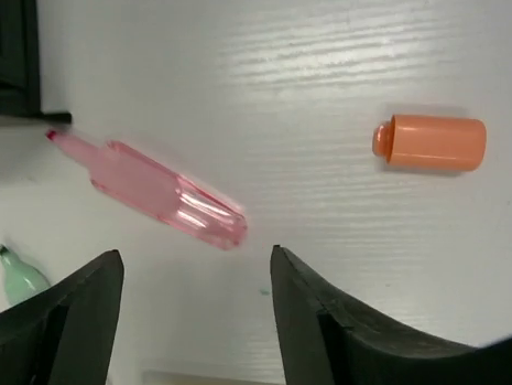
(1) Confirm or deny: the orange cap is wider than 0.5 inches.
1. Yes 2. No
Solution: 1
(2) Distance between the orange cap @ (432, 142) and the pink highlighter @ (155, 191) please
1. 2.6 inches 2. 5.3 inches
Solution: 2
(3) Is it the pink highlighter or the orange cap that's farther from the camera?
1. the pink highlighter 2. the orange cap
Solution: 1
